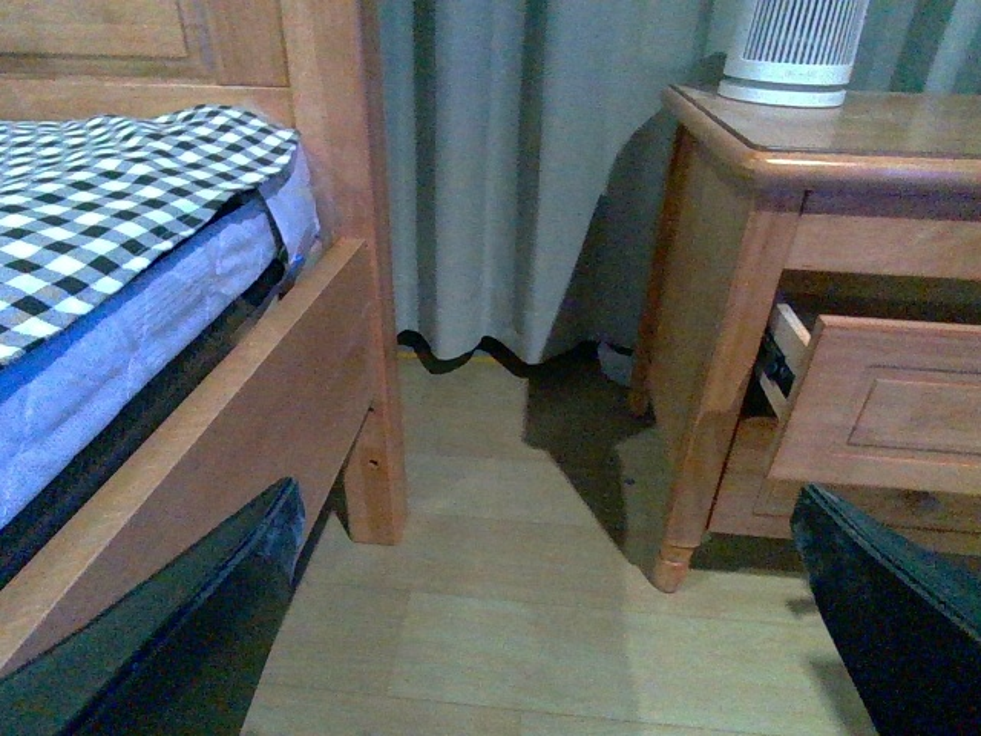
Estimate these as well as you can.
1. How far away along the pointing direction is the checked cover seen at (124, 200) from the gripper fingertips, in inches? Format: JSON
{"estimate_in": 9.7}
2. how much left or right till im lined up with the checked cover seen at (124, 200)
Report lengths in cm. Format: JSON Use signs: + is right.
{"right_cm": -20.0}
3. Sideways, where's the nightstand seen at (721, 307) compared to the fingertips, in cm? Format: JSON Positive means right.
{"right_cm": 18.1}
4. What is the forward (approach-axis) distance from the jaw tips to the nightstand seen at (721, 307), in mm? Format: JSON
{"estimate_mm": 383}
